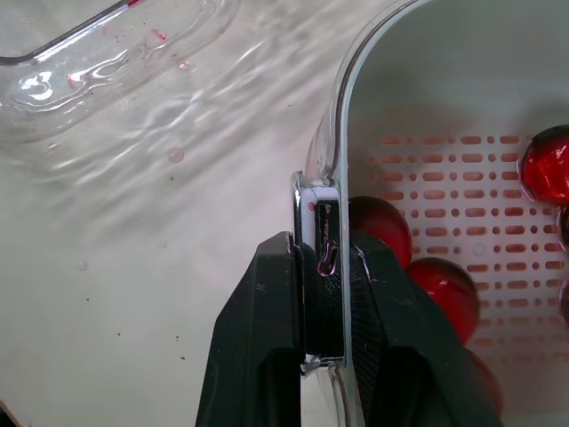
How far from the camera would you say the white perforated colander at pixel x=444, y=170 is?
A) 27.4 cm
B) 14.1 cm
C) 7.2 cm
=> B
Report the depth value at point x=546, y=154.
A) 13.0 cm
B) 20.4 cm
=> A
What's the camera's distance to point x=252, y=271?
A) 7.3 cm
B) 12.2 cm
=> A
